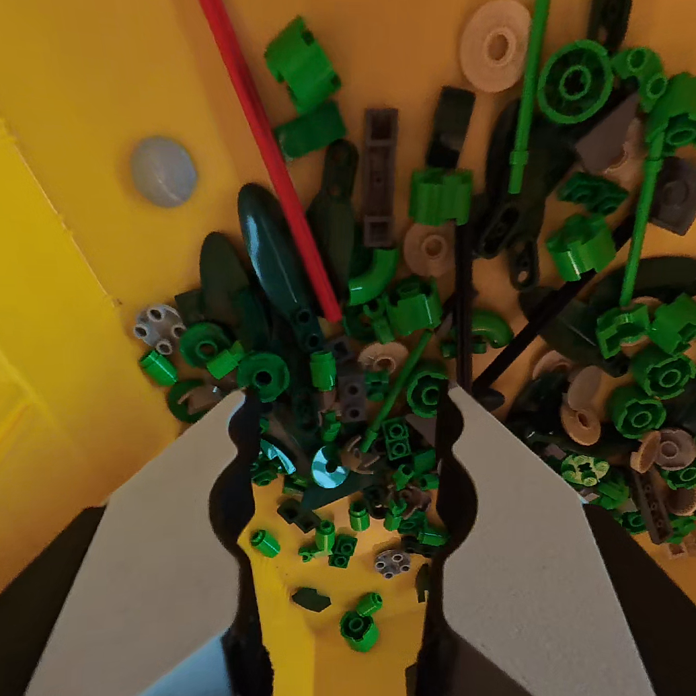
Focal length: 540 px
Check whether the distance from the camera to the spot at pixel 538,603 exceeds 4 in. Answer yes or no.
no
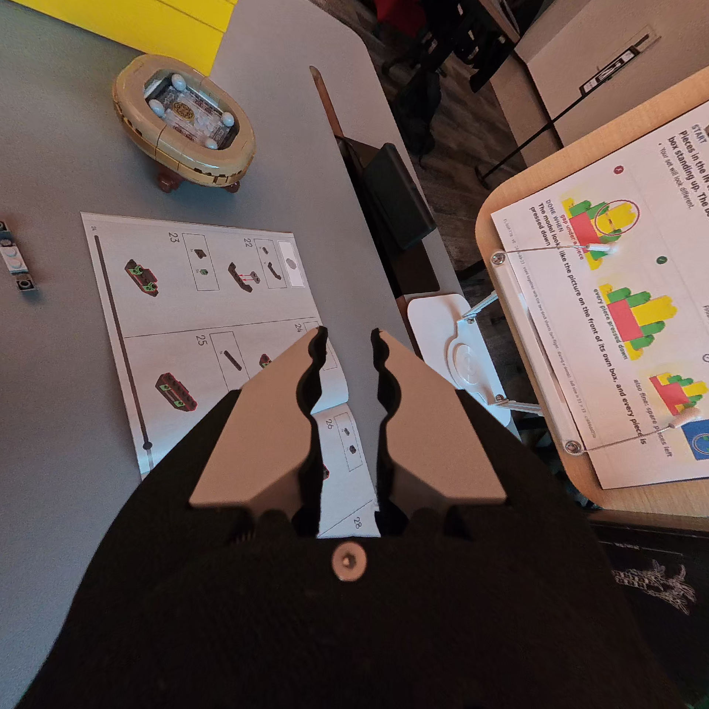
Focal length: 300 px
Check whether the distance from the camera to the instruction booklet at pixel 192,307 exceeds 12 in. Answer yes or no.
no
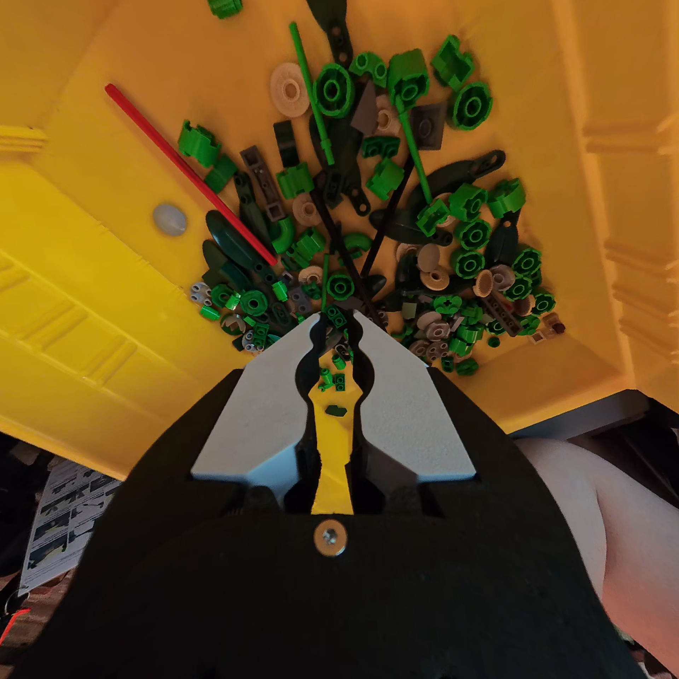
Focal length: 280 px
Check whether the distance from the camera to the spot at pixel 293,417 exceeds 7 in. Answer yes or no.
no
